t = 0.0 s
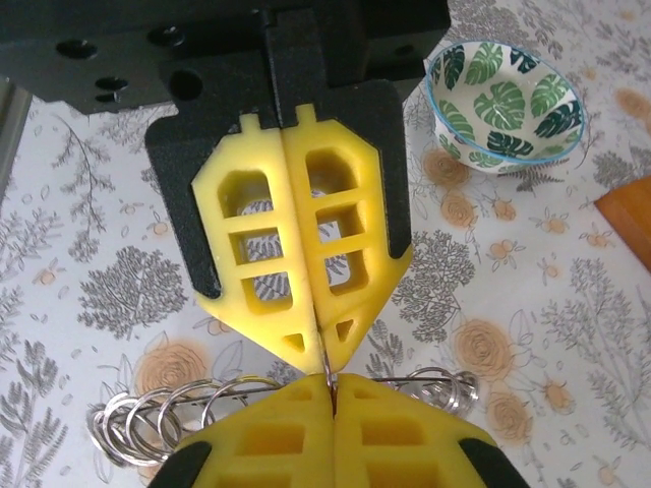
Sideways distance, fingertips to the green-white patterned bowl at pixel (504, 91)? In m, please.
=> Right: 0.15 m
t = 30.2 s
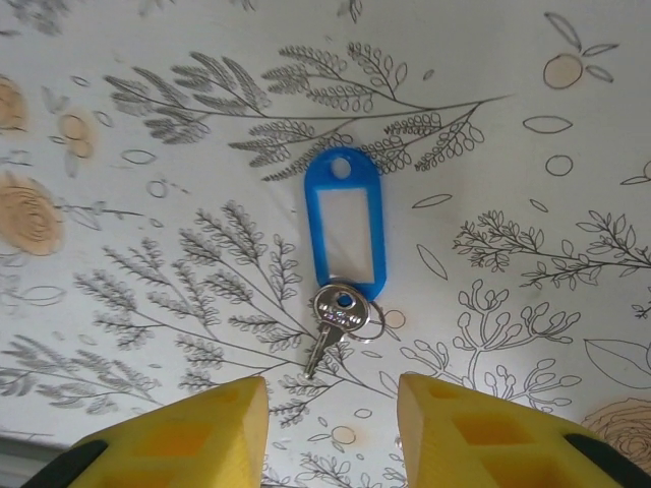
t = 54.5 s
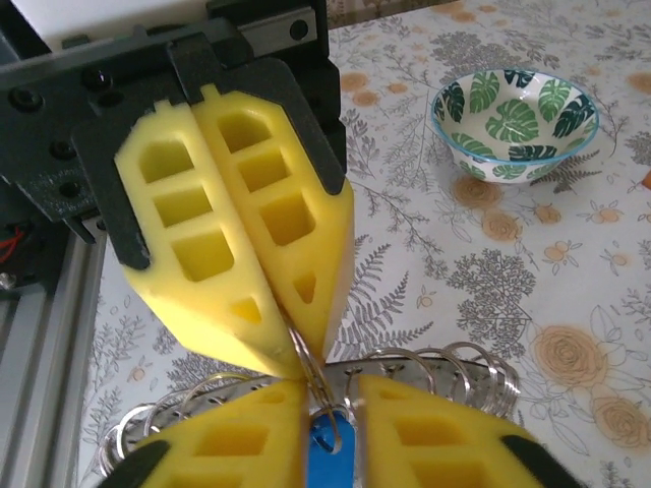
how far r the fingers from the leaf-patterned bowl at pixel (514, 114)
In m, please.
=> 0.34 m
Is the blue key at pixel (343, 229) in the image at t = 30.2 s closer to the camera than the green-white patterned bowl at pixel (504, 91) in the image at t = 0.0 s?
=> Yes
